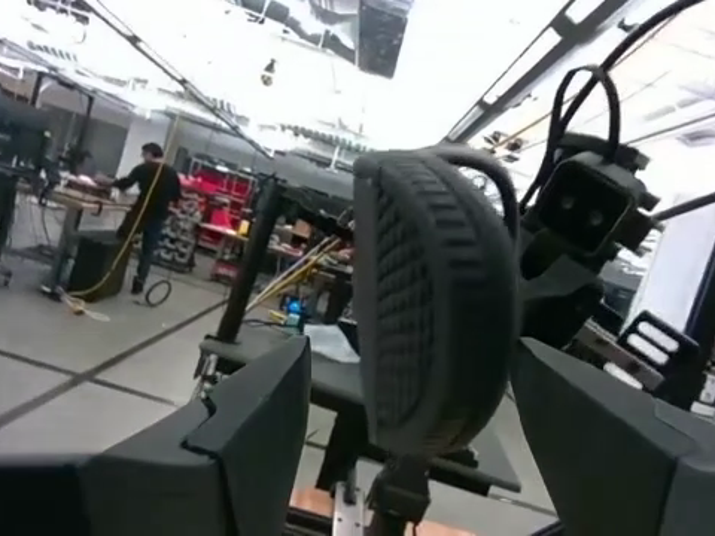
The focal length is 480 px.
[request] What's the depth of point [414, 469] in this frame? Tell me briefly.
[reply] Around 0.70 metres.
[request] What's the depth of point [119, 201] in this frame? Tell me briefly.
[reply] Around 4.05 metres.
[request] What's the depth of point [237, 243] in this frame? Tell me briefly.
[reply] Around 5.24 metres.
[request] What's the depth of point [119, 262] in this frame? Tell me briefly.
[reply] Around 4.02 metres.
